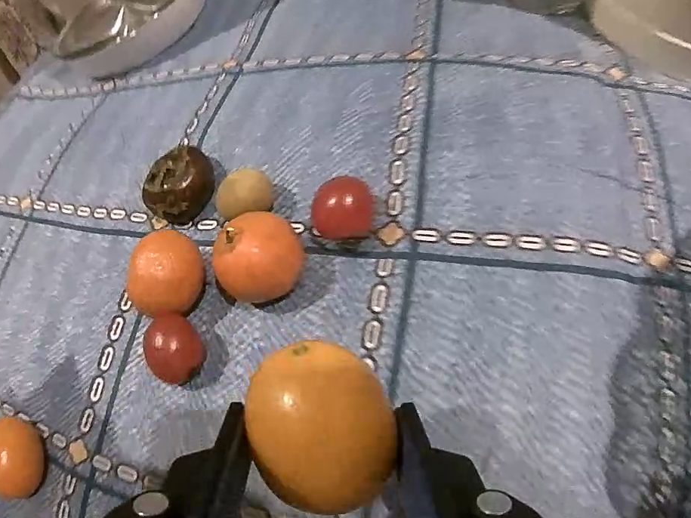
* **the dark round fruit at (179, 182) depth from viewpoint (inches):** 9.0
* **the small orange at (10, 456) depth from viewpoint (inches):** 6.9
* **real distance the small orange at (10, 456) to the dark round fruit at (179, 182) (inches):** 6.4
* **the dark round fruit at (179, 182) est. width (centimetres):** 4.2
